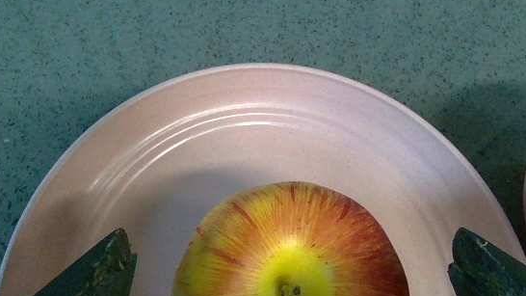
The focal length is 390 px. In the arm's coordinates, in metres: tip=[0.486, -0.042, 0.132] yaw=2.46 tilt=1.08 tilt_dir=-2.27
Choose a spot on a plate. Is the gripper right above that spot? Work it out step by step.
Plate: pixel (260, 123)
Spot straight below the gripper: (281, 240)
Gap right in the picture: about -0.002 m
Gap up in the picture: about 0.078 m
Picture right, in the arm's axes = (cos(yaw), sin(yaw)) = (cos(2.46), sin(2.46)) = (-0.777, 0.630)
Picture up, in the arm's axes = (-sin(yaw), cos(yaw)) = (-0.630, -0.777)
Move = gap right * picture right + gap up * picture up = -0.002 * (-0.777, 0.630) + 0.078 * (-0.630, -0.777) = (-0.048, -0.062) m
Goal = tip + move = (0.486, -0.042) + (-0.048, -0.062) = (0.438, -0.104) m
Distance to move = sqrt((-0.048)^2 + (-0.062)^2) = 0.078 m
Lined up (within 0.02 m)? 0.078 >= 0.02, so no
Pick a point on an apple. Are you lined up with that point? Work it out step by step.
Apple: pixel (289, 287)
Spot straight below the gripper: (281, 240)
Gap right in the picture: about 0.001 m
Gap up in the picture: about -0.012 m
Picture right, in the arm's axes = (cos(yaw), sin(yaw)) = (cos(2.46), sin(2.46)) = (-0.777, 0.630)
Picture up, in the arm's axes = (-sin(yaw), cos(yaw)) = (-0.630, -0.777)
Move = gap right * picture right + gap up * picture up = 0.001 * (-0.777, 0.630) + (-0.012) * (-0.630, -0.777) = (0.007, 0.010) m
Goal = tip + move = (0.486, -0.042) + (0.007, 0.010) = (0.493, -0.032) m
Distance to move = sqrt(0.007^2 + 0.010^2) = 0.012 m
Lined up (within 0.02 m)? 0.012 < 0.02, so yes
